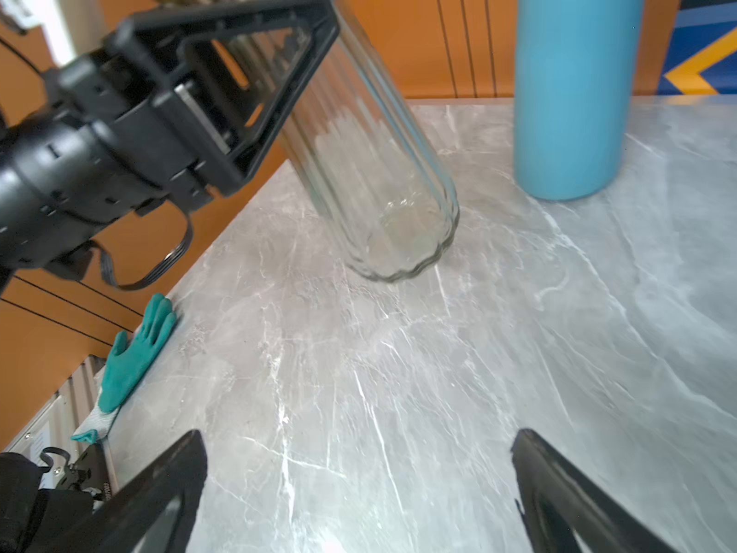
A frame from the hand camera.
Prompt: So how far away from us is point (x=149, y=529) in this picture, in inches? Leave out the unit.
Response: 2.8

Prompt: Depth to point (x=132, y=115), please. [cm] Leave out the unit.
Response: 11.6

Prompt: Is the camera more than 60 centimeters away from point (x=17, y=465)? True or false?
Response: false

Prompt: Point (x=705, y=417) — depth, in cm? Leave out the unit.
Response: 21.7

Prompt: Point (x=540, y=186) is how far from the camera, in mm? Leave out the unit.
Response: 335

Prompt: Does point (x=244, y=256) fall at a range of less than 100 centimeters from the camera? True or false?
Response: true

